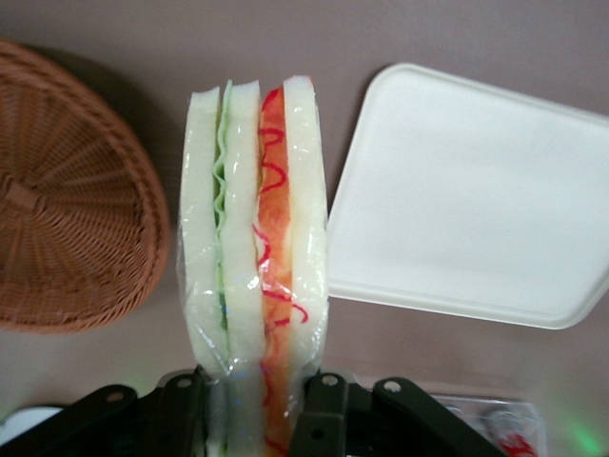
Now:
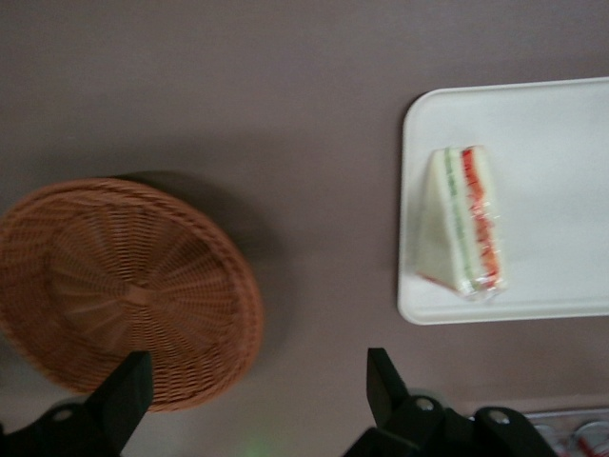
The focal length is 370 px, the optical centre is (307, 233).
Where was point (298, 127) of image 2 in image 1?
[256, 57]
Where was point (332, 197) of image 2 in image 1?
hidden
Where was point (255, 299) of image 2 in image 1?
[164, 232]
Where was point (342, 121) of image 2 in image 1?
[305, 66]
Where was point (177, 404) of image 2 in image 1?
[49, 328]
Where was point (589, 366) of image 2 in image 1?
[460, 360]
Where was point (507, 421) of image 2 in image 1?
on the gripper
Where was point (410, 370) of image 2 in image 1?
hidden
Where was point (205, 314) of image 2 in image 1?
[103, 237]
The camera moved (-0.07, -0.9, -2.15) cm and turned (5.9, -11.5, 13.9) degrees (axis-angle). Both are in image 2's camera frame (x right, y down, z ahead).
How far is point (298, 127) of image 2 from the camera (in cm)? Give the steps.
In image 1: (256, 57)
Lens distortion: small
Without the rotation = (256, 57) rotated by (-5.9, 11.5, -13.9) degrees = (297, 111)
Disparity in y = 111 − 127 = -16 px
Pixels from centre = 111 − 233 = -122 px
Depth = (focal length × move down − pixels from centre × move ahead) / disparity = (370 × (-0.9) − (-122) × (-2.15)) / (-16) = (-333 − 262.3) / (-16) = -595.3 / (-16) = 37.2 cm
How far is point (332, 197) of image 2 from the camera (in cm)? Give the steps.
In image 1: hidden, so can't triangulate
Depth by eye ≈ 39.5 cm
